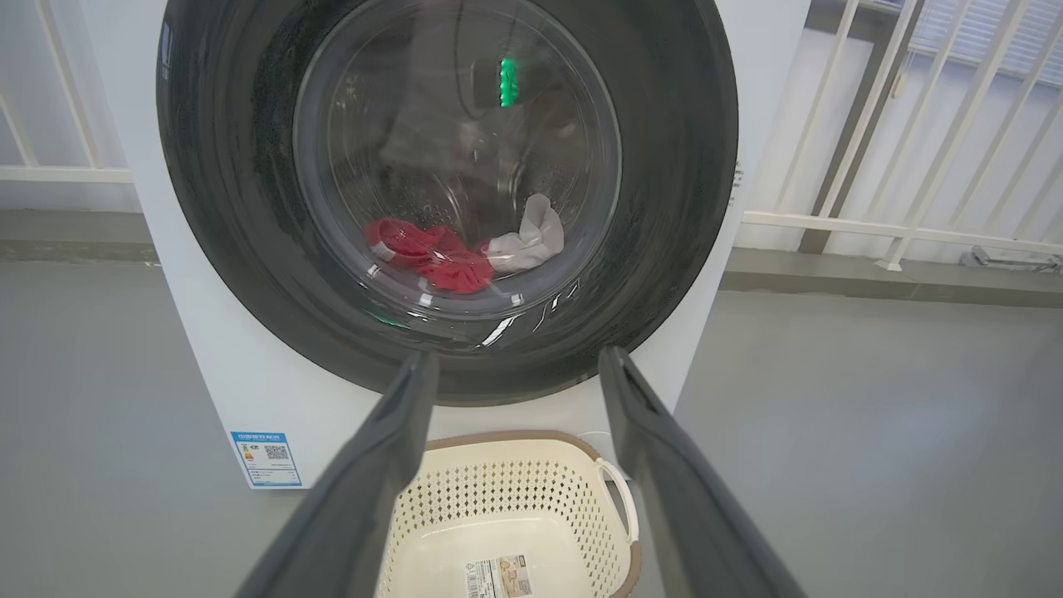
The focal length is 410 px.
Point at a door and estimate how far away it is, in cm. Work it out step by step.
Location: (673, 165)
Endpoints: (180, 203), (727, 203)
Size in pixels = 727 - 180 = 547 px
True size: about 44.5 cm
Depth = focal length * true size / size in pixels = 410 * 44.5 / 547 = 33.4 cm
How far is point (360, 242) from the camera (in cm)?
41.8
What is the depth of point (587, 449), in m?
0.489
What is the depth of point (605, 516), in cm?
44.7
